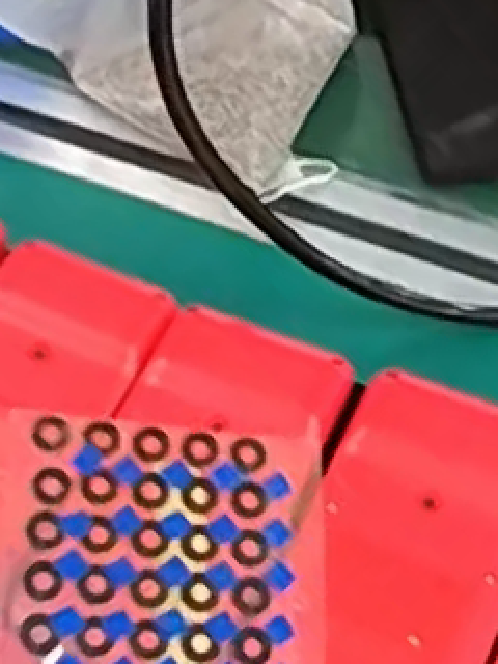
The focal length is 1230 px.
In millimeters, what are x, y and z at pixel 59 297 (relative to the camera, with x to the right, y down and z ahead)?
(-62, -11, 403)

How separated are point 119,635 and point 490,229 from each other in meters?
0.304

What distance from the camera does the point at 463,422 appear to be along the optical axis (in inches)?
14.59

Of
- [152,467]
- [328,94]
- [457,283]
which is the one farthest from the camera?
[328,94]

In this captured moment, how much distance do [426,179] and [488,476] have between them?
0.556 feet

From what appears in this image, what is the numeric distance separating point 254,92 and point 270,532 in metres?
0.289

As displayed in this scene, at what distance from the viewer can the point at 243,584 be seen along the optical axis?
23.3 centimetres

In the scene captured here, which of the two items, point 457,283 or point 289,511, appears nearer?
point 289,511

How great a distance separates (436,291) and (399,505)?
0.129 metres

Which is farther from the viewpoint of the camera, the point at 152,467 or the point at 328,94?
the point at 328,94

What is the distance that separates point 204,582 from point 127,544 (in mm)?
16

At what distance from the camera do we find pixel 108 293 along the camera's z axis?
403 millimetres

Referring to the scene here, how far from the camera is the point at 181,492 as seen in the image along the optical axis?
0.238 metres

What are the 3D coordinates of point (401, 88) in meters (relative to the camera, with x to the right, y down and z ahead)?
(0.063, -0.100, 0.525)

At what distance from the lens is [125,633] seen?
221mm

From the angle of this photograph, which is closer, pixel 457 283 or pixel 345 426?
pixel 345 426

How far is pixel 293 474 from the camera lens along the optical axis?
9.72 inches

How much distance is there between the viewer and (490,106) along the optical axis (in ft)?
1.653

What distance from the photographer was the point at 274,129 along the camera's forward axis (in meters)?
0.495

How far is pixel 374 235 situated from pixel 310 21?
9.5 cm

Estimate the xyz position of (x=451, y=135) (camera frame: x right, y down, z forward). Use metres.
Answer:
(0.079, -0.076, 0.497)

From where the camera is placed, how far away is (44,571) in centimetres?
22.3

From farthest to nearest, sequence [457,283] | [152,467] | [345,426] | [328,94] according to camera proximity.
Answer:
[328,94]
[457,283]
[345,426]
[152,467]
